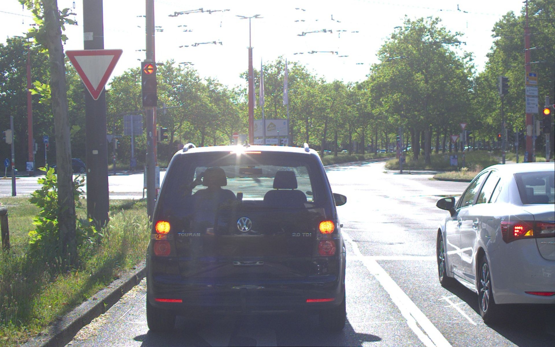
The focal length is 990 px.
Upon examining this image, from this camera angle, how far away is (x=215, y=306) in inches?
312

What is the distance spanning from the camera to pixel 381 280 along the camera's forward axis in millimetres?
12405

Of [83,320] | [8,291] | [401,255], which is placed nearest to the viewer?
[83,320]

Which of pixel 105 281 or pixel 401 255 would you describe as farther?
pixel 401 255

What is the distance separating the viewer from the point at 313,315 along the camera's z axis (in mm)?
8495

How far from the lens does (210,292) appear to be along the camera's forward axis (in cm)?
805

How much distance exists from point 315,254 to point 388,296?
311cm

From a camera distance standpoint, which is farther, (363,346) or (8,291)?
(8,291)

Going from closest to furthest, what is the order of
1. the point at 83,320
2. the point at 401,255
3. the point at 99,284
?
the point at 83,320
the point at 99,284
the point at 401,255

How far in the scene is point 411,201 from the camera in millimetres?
35438

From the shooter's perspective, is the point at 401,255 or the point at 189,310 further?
the point at 401,255

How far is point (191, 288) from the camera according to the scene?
799 centimetres

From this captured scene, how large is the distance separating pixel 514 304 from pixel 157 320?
9.99ft

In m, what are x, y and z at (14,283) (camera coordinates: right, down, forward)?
(-2.52, 1.09, 9.57)

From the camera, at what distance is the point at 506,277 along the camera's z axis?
8.56 meters

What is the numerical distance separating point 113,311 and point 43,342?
212cm

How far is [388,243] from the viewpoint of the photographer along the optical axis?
18022 mm

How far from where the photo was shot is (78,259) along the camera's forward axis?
12254 mm

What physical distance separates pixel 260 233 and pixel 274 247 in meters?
0.18

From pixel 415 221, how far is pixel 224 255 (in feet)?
54.9

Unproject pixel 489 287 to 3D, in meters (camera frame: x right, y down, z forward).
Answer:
(2.00, 1.09, 9.24)

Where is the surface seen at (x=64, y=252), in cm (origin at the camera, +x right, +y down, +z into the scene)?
(-252, 98, 1180)

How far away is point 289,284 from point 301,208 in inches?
24.8
